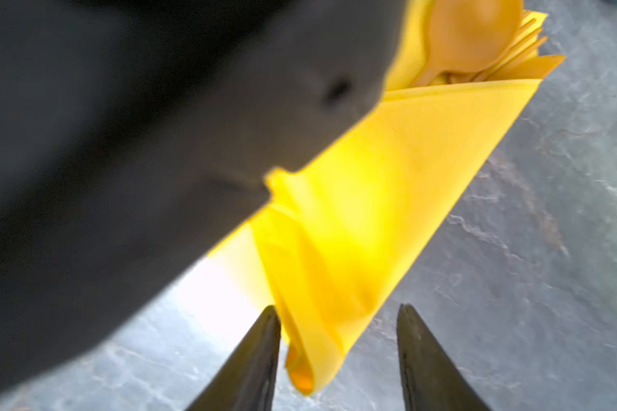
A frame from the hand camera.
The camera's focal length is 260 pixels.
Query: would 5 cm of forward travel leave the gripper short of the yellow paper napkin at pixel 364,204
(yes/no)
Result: no
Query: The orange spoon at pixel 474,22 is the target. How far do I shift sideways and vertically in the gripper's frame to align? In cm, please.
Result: 6.6 cm to the right and 9.0 cm up
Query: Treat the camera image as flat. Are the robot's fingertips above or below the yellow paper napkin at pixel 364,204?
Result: below
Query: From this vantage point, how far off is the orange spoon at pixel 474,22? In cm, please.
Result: 12.3 cm
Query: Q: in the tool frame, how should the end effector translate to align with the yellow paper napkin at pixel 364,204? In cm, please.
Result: 1.3 cm to the right and 2.1 cm up
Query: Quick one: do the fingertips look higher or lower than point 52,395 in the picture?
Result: higher
